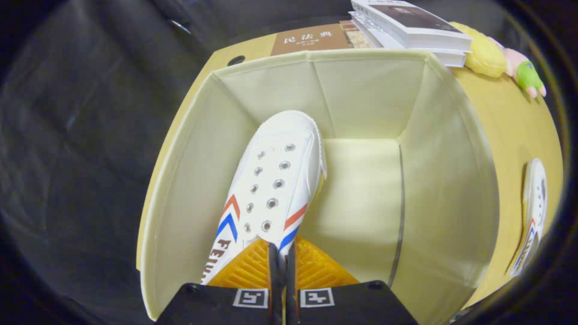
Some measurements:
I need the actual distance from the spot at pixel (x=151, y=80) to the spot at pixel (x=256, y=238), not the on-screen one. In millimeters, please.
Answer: 703mm
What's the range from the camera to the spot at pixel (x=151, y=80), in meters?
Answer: 0.504m
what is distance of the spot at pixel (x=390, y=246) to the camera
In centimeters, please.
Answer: 19.4cm
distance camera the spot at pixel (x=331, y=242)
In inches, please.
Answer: 8.7in
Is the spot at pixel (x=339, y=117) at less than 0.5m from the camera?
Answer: yes
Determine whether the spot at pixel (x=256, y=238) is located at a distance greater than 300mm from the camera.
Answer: no
